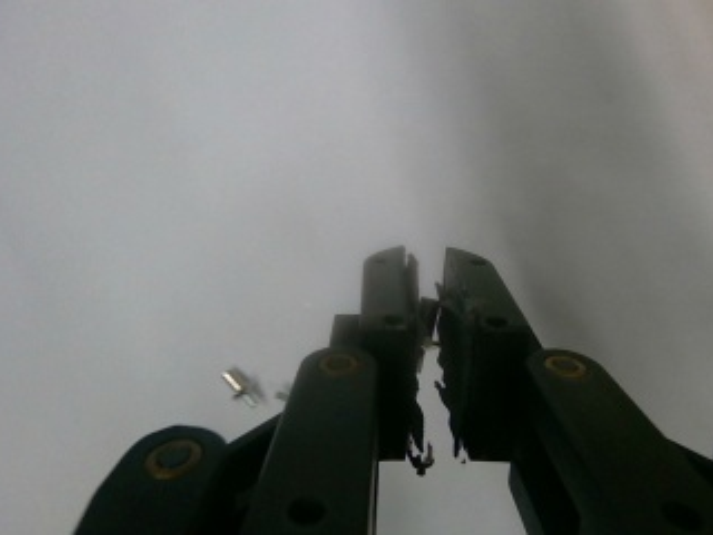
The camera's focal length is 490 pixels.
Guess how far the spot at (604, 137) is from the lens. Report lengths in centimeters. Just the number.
17.6

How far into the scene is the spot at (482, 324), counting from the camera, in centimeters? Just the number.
7.9

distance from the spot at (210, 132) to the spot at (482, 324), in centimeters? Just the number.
14.6

